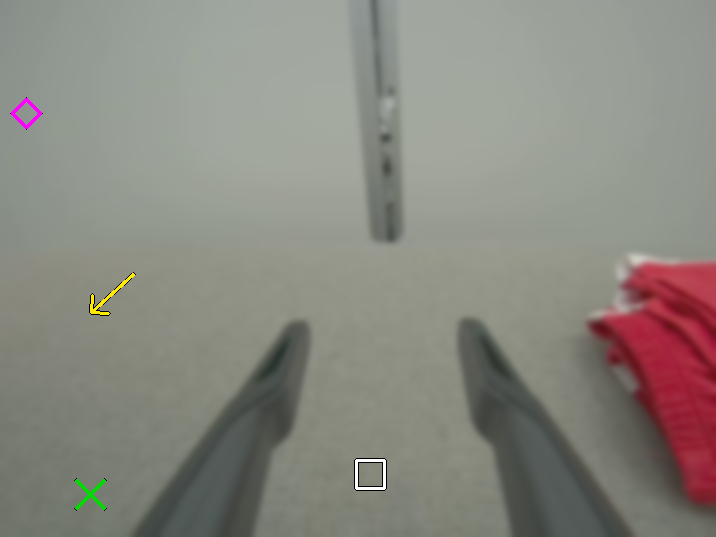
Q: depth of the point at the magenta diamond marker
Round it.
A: Roughly 0.72 metres.
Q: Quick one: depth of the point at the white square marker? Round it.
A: Maybe 0.18 metres.
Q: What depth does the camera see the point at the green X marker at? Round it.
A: The camera is 0.18 metres from the point at the green X marker.
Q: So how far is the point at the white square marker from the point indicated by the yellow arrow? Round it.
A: roughly 0.30 metres
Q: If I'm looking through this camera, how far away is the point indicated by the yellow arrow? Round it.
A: It's 0.34 metres away.
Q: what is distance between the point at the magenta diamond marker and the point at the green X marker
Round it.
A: That's roughly 0.83 metres.
